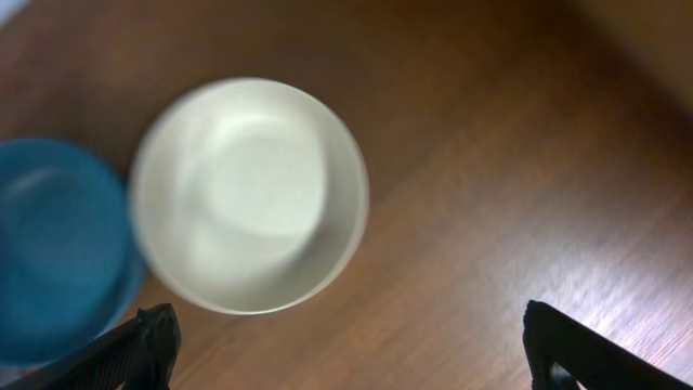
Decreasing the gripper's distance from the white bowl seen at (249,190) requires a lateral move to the left.
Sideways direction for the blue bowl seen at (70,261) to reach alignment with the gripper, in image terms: right.
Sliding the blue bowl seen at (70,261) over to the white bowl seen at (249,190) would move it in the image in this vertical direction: up.
